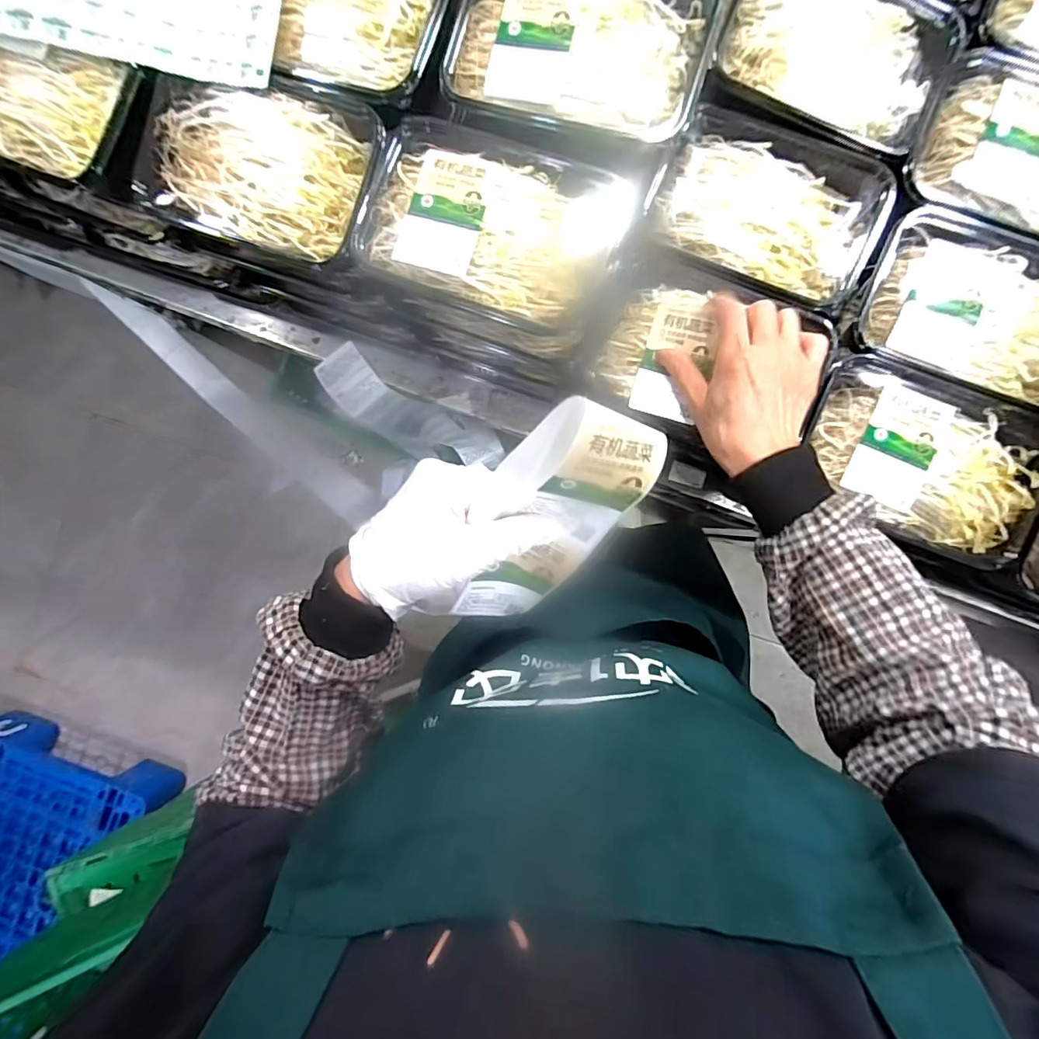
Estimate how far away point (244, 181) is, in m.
0.378
